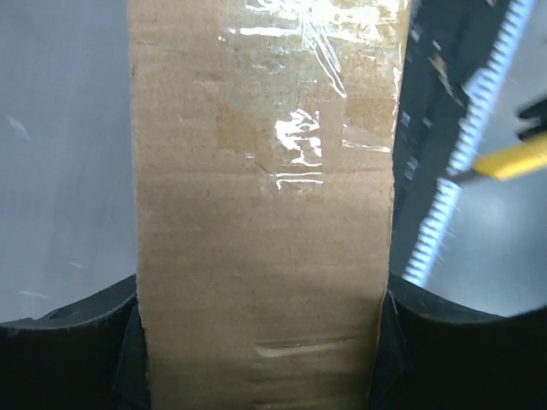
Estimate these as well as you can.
### Tell me the distance from the camera to the point at <112, 188>.
Approx. 376 mm.

### the depth at the point at <63, 225>?
Approx. 378 mm.

### What distance is the point at <64, 36> from the camera at?
Approx. 344 mm.

### quick q: the point at <156, 220> farther from cam than the point at <24, 163>?
No.

